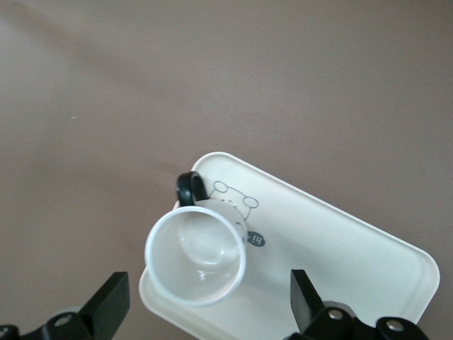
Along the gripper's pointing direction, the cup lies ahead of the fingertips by 17.5 centimeters.
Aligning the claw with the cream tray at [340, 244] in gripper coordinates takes 14.1 centimeters right and 3.6 centimeters down.
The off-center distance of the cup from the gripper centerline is 3.0 centimeters left.
